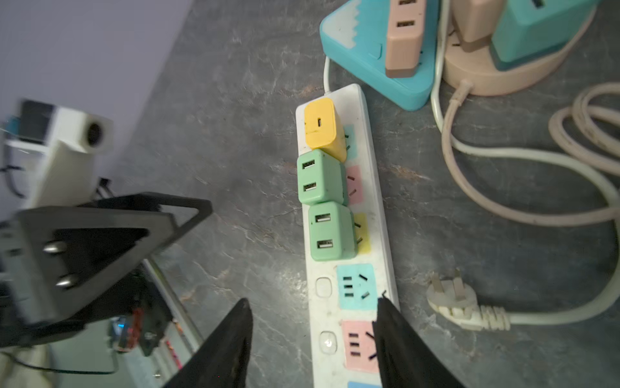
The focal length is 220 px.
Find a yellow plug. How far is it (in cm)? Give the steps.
Position in the image: (324, 127)
Opposite edges: (319, 99), (327, 153)
Apparent size = sqrt((327 - 319)^2 + (153 - 99)^2) = 55 px
Physical size ≈ 4.6 cm
Distance = focal length * physical size / apparent size = 220 * 4.6 / 55 = 18.4 cm
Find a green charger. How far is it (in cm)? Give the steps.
Position in the image: (321, 183)
Opposite edges: (321, 150), (323, 202)
Apparent size = sqrt((323 - 321)^2 + (202 - 150)^2) = 52 px
Physical size ≈ 3.9 cm
Distance = focal length * physical size / apparent size = 220 * 3.9 / 52 = 16.5 cm
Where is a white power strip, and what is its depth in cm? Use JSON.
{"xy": [343, 293], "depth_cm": 19.3}
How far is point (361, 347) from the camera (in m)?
0.178
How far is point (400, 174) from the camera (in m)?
0.217
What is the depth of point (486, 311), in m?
0.159
